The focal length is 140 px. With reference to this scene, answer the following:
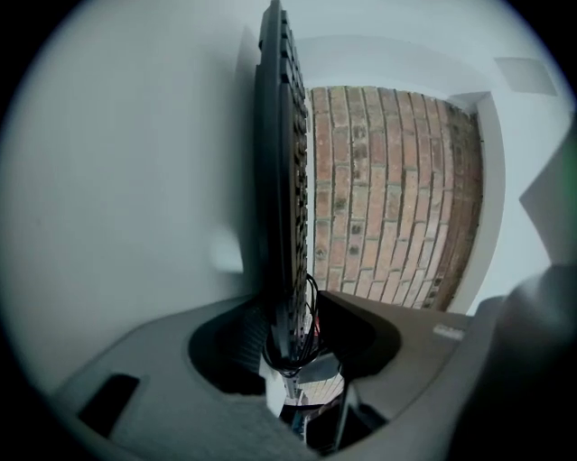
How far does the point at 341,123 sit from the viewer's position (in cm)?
37.5

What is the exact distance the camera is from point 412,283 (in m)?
0.442

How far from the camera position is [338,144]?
401 millimetres

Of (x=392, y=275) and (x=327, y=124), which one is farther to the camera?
(x=392, y=275)

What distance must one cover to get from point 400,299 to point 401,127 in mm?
706

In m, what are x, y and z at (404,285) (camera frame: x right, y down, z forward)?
(0.500, 0.240, 0.454)

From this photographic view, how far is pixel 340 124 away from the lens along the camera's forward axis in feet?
1.238

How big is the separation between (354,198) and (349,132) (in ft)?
0.757

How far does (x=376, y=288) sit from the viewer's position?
49.4cm

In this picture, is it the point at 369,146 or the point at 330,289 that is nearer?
the point at 369,146

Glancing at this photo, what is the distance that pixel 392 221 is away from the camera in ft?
1.363

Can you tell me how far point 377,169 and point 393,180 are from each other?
0.068 m

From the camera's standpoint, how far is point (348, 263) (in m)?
0.503

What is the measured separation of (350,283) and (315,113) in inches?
26.67

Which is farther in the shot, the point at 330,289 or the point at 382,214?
the point at 330,289

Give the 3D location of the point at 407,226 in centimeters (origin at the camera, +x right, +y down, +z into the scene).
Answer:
(43.5, -1.2, 40.2)

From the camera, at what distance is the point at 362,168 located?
1.314ft

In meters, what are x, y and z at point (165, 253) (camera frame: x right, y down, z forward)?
(-0.059, 0.011, 0.053)

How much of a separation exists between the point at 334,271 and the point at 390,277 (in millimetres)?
241

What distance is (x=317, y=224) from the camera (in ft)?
1.629

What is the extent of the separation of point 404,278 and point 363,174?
0.458 meters
